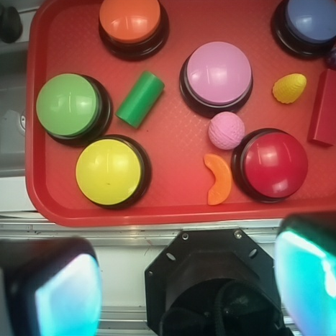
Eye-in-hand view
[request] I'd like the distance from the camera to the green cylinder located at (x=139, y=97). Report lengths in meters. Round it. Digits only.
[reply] 0.27
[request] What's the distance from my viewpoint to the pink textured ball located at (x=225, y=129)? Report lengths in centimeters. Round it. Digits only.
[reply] 26
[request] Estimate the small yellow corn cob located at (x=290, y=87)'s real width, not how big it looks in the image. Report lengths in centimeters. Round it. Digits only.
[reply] 4
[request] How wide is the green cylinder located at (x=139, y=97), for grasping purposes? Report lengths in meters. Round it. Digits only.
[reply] 0.03
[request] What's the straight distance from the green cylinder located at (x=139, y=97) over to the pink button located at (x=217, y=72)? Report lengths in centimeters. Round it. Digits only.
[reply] 9
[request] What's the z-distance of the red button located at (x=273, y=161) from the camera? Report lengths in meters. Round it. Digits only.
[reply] 0.26
